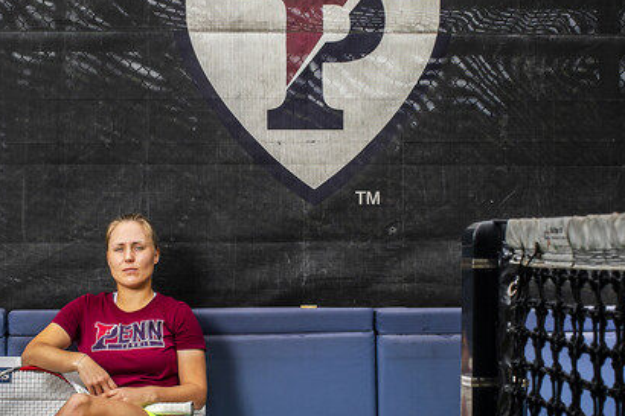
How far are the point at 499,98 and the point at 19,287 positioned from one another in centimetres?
172

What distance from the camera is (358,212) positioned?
3.25m

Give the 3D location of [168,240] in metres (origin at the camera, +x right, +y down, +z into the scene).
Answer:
(-0.48, 0.11, 3.20)

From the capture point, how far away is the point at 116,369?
9.33ft

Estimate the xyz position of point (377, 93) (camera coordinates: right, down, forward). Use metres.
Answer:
(0.22, -0.38, 3.25)

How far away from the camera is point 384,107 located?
10.7 feet

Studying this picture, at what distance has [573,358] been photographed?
1.54 meters

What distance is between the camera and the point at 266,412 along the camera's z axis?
3.13 meters

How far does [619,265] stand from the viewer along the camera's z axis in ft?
4.97

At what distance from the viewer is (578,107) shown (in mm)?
3304

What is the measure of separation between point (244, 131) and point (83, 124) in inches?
20.9

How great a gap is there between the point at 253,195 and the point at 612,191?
1211mm

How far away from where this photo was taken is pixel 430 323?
3.16m

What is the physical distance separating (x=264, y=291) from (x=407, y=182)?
1.98 ft

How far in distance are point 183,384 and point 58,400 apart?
1.30 feet

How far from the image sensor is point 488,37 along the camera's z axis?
327 centimetres

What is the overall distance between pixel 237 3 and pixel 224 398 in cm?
129

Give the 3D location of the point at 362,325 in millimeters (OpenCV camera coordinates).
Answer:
(161, 383, 3158)
